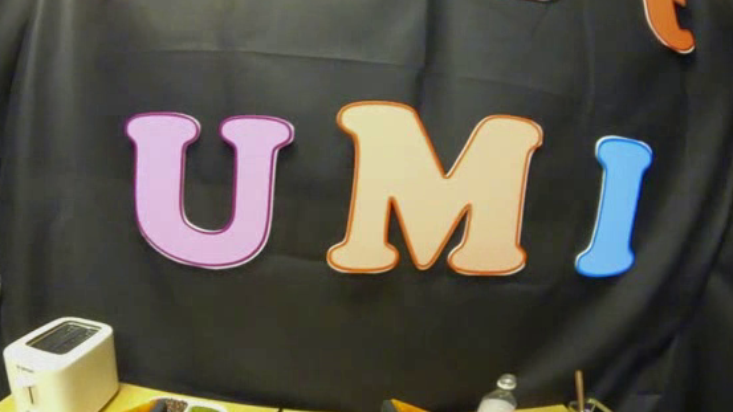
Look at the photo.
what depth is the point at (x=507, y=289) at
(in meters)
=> approx. 0.700 m
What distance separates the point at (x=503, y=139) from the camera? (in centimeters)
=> approx. 67.7 cm
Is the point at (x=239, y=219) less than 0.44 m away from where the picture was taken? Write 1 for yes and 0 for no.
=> 0
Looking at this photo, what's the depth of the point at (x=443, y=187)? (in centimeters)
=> approx. 66.9 cm
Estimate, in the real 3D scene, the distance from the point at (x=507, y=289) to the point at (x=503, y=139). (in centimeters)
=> approx. 28.5 cm
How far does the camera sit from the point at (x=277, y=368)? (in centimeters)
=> approx. 67.7 cm
